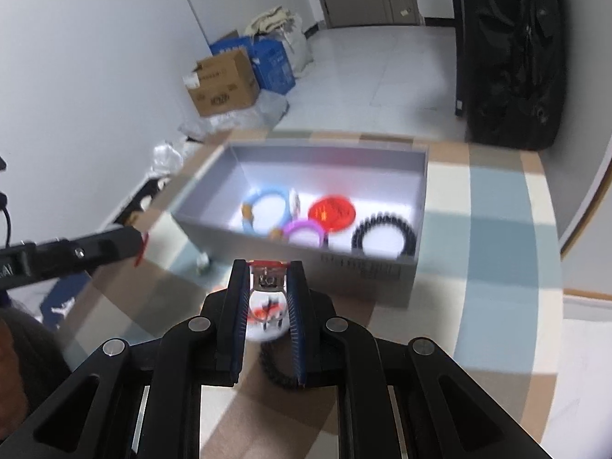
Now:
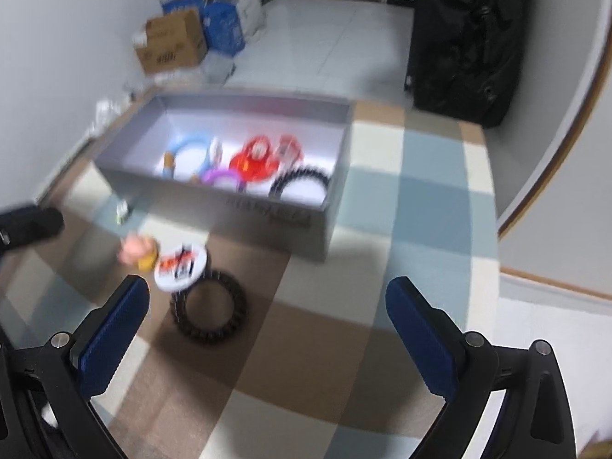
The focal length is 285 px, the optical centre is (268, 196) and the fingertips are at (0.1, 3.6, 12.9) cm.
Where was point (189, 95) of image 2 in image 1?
[262, 147]
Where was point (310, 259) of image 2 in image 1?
[394, 306]
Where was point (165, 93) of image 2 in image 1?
[236, 144]
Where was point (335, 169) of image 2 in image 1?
[415, 217]
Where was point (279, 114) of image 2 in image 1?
[355, 164]
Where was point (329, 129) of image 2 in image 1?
[405, 177]
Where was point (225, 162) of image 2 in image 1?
[303, 213]
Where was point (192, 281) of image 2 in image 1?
[281, 332]
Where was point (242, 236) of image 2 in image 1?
[328, 287]
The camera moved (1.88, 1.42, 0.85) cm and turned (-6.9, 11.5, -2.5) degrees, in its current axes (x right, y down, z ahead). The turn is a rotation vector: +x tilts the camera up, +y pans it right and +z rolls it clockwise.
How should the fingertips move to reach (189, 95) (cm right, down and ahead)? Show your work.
In image 1: (262, 147)
Lens distortion: too large to triangulate
Estimated depth ≈ 23.3 cm
Right of the camera ≈ -7.0 cm
Down from the camera ≈ -8.9 cm
Offset = (right, down, depth) - fingertips = (-7.0, -8.9, 23.3) - (0.1, 3.6, 12.9) = (-7.1, -12.5, 10.4) cm
Between the fingers? no
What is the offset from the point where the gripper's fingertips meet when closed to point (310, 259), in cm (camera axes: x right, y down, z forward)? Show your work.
In image 1: (394, 306)
Lens distortion: too large to triangulate
Estimated depth ≈ 18.0 cm
Right of the camera = (x - centre x) · depth / focal length = (310 - 268) · 18.0 / 285 = 2.7 cm
Down from the camera = (y - centre y) · depth / focal length = (259 - 196) · 18.0 / 285 = 4.0 cm
Offset = (right, down, depth) - fingertips = (2.7, 4.0, 18.0) - (0.1, 3.6, 12.9) = (2.6, 0.4, 5.1) cm
Between the fingers? no
